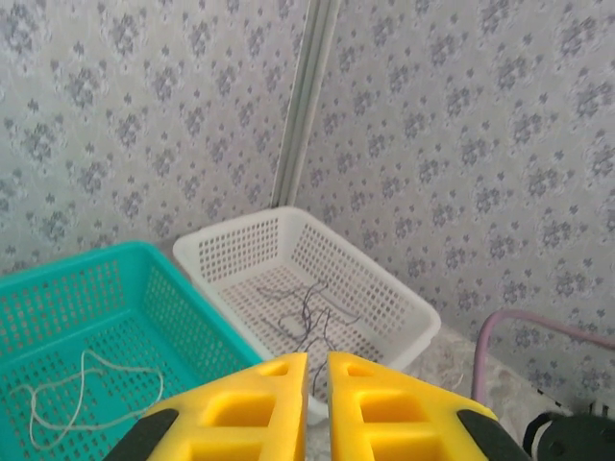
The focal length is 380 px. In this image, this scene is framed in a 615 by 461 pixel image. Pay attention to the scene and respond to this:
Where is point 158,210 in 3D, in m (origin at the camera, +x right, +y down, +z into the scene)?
(-0.274, -0.036, 0.669)

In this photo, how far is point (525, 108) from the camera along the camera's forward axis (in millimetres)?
567

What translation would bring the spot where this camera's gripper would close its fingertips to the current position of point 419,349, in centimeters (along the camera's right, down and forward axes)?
(14.0, 12.0, 40.2)

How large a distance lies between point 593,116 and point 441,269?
0.351 metres

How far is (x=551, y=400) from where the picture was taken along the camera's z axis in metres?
0.611

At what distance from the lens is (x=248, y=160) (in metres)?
0.789

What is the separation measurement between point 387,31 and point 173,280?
548 millimetres

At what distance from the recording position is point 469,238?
2.250 ft

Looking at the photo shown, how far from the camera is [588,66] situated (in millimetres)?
505

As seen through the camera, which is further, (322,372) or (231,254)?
(231,254)

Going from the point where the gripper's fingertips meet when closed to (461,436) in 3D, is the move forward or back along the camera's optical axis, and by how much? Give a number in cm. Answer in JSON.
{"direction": "back", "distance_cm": 3.7}

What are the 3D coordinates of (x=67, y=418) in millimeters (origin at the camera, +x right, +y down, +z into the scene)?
(-277, 212, 422)

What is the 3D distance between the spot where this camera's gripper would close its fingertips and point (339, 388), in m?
0.023

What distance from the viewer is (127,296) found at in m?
0.549

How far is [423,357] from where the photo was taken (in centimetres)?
62.2

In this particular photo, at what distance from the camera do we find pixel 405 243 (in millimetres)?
773

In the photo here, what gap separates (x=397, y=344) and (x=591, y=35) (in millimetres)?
507

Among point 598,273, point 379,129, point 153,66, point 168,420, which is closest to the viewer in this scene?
point 168,420

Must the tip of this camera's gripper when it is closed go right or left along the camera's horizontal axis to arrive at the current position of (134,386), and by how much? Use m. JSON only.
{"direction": "left", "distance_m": 0.225}

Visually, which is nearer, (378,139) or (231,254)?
(231,254)

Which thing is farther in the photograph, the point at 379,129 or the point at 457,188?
the point at 379,129

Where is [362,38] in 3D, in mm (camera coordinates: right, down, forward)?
(93, -354, 691)

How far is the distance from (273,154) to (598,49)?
22.99 inches

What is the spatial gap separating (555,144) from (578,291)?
0.239m

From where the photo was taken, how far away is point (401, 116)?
2.274 ft

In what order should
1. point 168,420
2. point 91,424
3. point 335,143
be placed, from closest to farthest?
point 168,420 < point 91,424 < point 335,143

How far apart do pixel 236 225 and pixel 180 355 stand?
0.223 m
